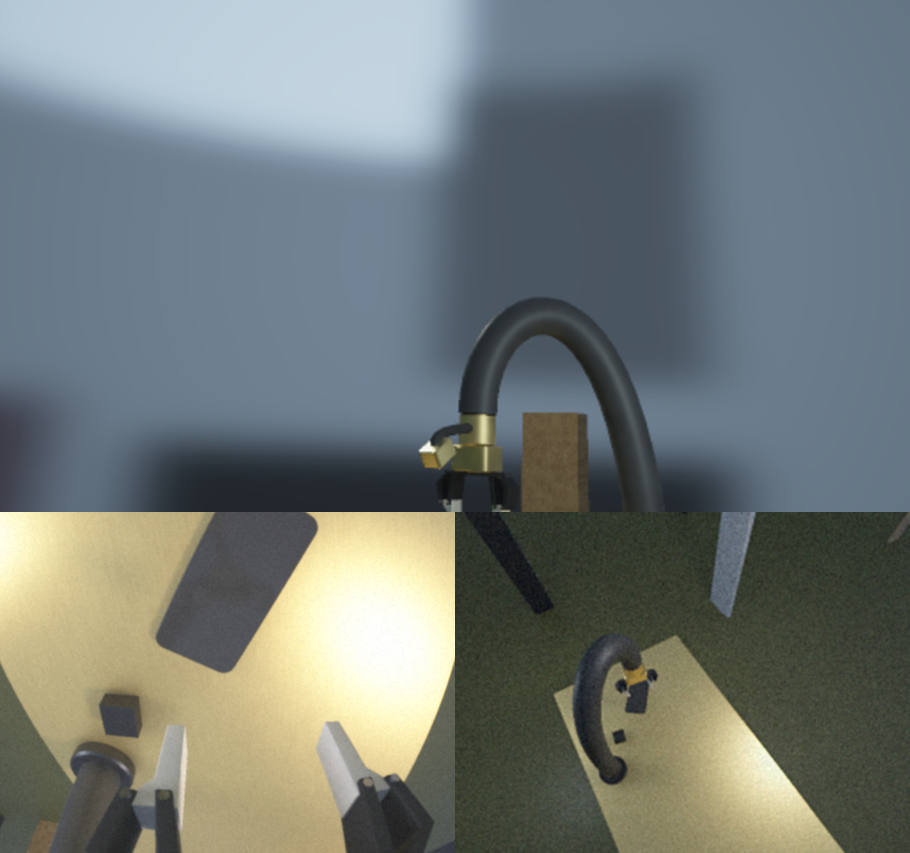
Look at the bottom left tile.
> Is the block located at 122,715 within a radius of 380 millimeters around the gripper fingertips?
Yes
